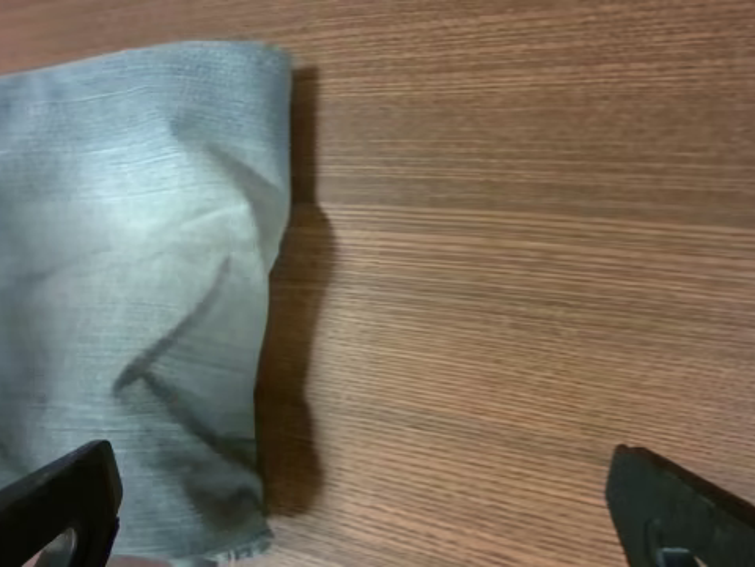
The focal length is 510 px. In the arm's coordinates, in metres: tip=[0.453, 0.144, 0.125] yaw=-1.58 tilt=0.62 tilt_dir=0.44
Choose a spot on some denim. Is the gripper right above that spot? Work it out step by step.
Denim: pixel (84, 178)
Going straight down, the gripper lands at: (466, 399)
Offset right in the picture ~ -0.191 m
Offset up in the picture ~ 0.107 m
Picture right, in the arm's axes = (cos(yaw), sin(yaw)) = (cos(-1.58), sin(-1.58)) = (-0.009, -1.000)
Picture up, in the arm's axes = (-sin(yaw), cos(yaw)) = (1.000, -0.009)
Move = offset right * picture right + offset up * picture up = -0.191 * (-0.009, -1.000) + 0.107 * (1.000, -0.009) = (0.109, 0.190) m
Target = tip + move = (0.453, 0.144) + (0.109, 0.190) = (0.562, 0.334) m
Length of the move = sqrt(0.109**2 + 0.190**2) = 0.219 m
Lined up (within 0.02 m)? 0.219 >= 0.02, so no
